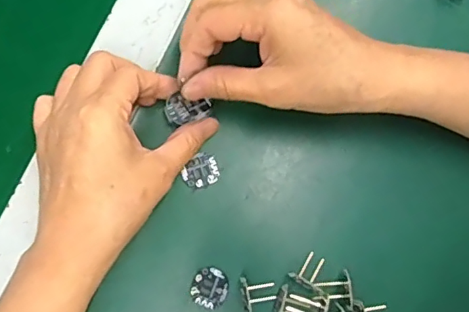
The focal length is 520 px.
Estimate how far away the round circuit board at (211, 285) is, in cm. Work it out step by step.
Opposite edges: (210, 266), (210, 310)
Physical size ≈ 2.8 cm
Size in the image = 310 - 266 = 44 px
Depth = focal length × physical size / size in the image = 520 × 2.8 / 44 = 33.1 cm
